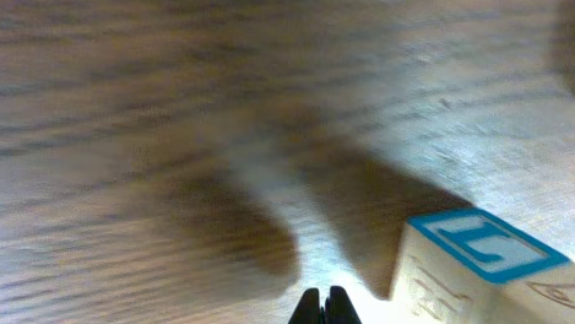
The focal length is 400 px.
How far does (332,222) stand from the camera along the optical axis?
9.9 centimetres

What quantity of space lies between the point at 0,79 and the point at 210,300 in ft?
0.20

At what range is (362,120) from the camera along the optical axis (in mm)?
92

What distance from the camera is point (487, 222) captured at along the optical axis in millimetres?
105

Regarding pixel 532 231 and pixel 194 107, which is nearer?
pixel 194 107

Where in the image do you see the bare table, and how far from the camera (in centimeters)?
(119, 130), 7.6 centimeters

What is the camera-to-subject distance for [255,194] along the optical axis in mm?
90

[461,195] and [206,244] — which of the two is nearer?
[206,244]

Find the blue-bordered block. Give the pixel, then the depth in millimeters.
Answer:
(482, 247), 94 millimeters

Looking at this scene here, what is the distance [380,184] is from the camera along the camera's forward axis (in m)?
0.10

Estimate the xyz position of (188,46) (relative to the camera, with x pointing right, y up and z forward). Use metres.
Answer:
(-0.018, 0.021, 0.075)

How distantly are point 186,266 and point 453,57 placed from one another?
7.9cm

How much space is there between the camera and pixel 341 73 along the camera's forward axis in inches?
3.39

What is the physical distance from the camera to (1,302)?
8.0 cm

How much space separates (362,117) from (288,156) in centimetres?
2.0

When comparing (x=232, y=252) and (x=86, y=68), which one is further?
(x=232, y=252)

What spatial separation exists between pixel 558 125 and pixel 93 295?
0.437 feet

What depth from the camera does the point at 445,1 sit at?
8.8 cm

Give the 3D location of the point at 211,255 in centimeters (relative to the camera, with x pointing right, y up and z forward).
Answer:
(-1.7, -2.1, 9.1)
